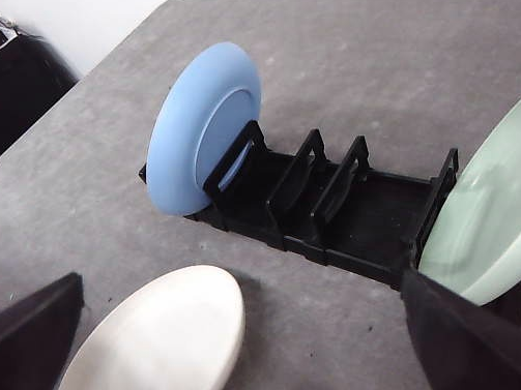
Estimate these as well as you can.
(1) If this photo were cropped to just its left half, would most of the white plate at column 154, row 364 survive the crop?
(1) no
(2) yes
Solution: 2
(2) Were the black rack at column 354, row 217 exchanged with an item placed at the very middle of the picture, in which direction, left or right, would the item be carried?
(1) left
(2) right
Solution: 2
